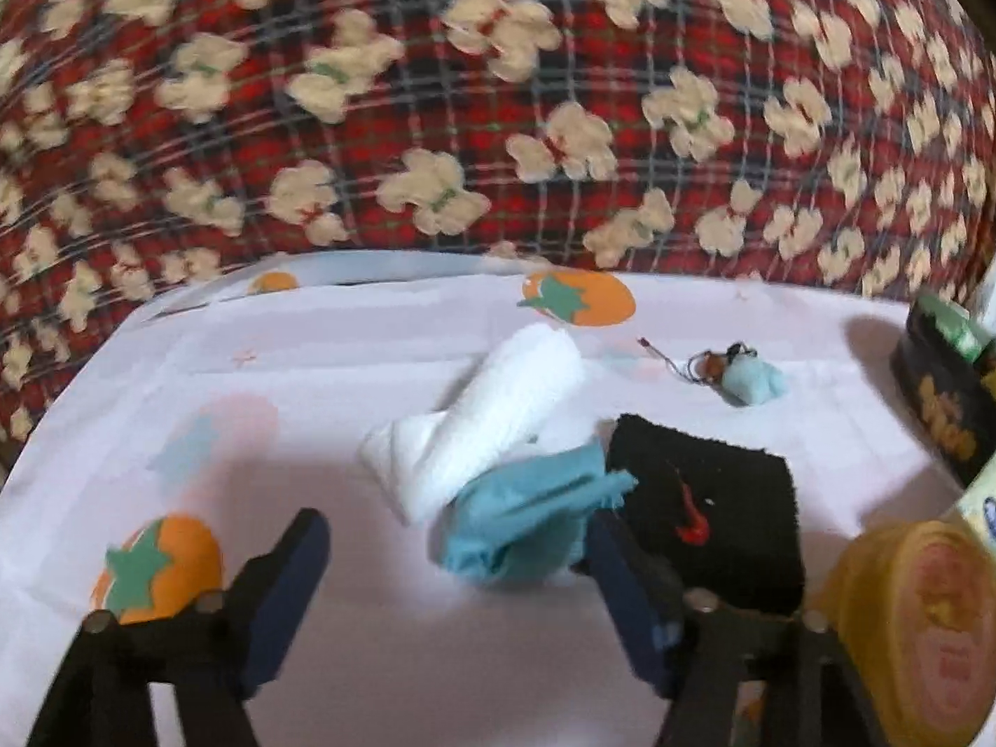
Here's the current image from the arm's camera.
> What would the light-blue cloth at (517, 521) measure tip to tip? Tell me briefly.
Roughly 2.6 inches.
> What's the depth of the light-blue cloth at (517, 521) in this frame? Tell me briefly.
Around 5.6 inches.
